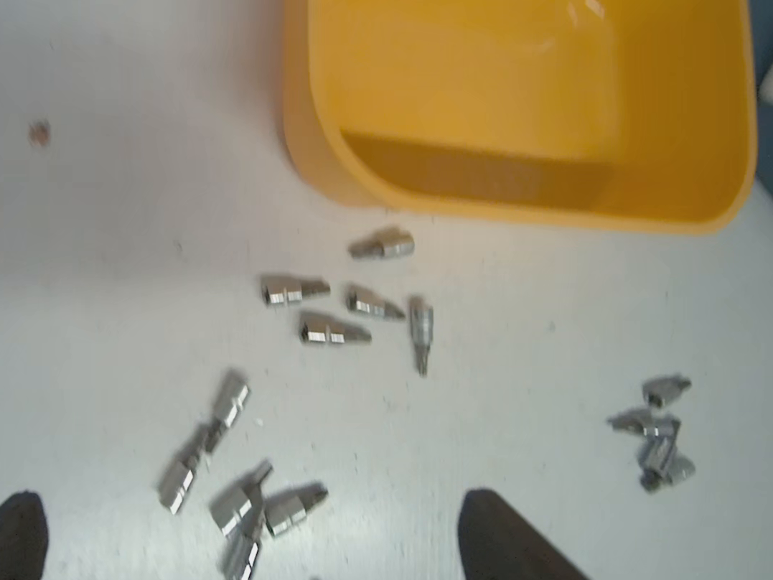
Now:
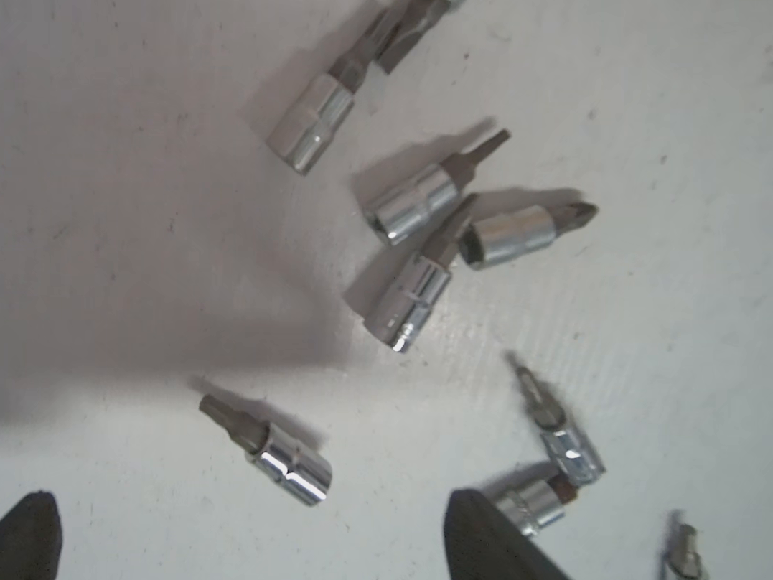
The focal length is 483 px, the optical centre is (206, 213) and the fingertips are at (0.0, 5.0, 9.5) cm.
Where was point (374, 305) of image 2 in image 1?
[226, 568]
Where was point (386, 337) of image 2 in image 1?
out of view
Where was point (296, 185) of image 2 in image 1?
[174, 520]
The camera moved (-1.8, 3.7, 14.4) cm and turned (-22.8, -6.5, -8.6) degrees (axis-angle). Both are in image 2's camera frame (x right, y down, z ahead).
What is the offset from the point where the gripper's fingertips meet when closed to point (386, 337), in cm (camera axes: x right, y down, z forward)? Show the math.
Same point in image 1: out of view, so can't triangulate
Depth by eye: about 11.4 cm
Right of the camera: about 4.2 cm
Down from the camera: about 2.7 cm
Offset = (right, down, depth) - fingertips = (4.2, 2.7, 11.4) - (0.0, 5.0, 9.5) = (4.2, -2.3, 1.9) cm
Between the fingers? no
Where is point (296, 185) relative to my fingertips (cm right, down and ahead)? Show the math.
Same point in image 1: (174, 520)
Lens distortion: small, but non-square pixels can throw off triangulation
Depth by eye: about 10.7 cm
Right of the camera = (x - centre x) * depth / focal length = (296 - 206) * 10.7 / 483 = 2.0 cm
Down from the camera = (y - centre y) * depth / focal length = (185 - 213) * 10.7 / 483 = -0.6 cm
Offset = (right, down, depth) - fingertips = (2.0, -0.6, 10.7) - (0.0, 5.0, 9.5) = (2.0, -5.6, 1.2) cm
Between the fingers? no
